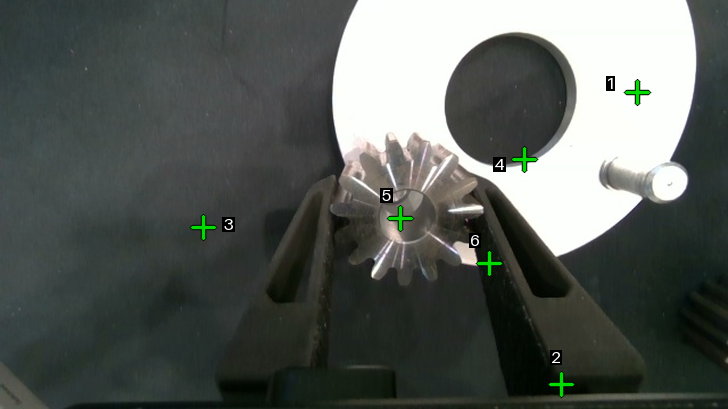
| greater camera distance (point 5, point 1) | point 1 |
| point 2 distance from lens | 6 cm |
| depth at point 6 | 9 cm |
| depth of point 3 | 17 cm |
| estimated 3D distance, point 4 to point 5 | 8 cm |
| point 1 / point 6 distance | 10 cm |
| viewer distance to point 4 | 15 cm |
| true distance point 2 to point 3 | 15 cm |
